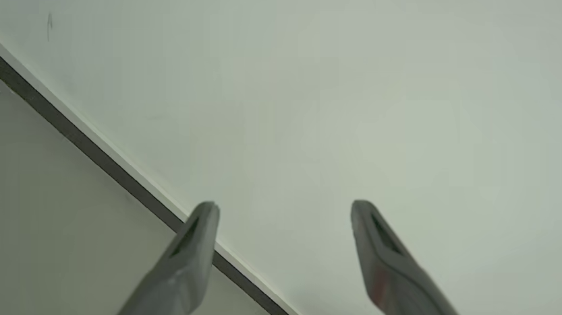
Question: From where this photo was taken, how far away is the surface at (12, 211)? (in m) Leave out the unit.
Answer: 0.541

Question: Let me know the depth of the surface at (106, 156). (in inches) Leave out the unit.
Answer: 29.5

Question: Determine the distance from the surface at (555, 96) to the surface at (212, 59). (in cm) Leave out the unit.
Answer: 69.7

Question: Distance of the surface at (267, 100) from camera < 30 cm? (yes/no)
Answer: No.

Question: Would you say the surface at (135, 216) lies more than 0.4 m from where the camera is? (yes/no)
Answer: Yes.

